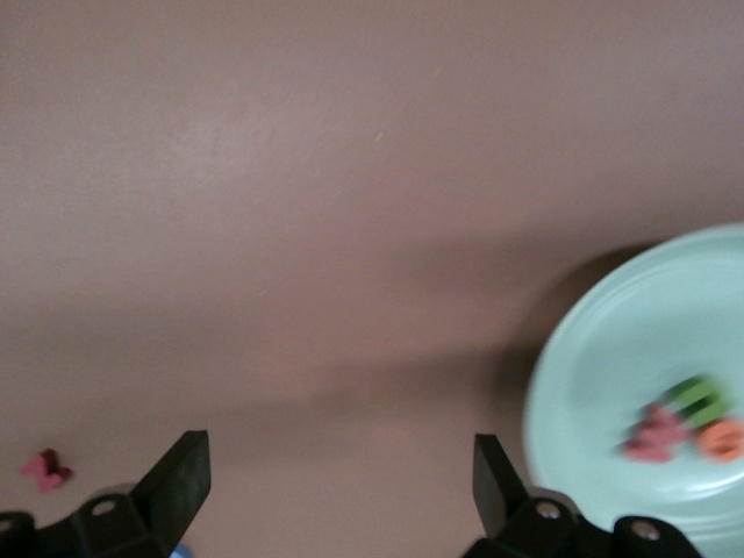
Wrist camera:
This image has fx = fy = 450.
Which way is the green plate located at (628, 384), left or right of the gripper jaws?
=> right
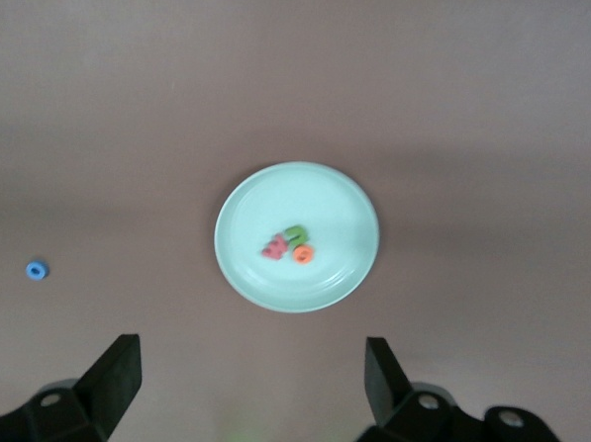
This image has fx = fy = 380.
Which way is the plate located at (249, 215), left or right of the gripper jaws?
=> left
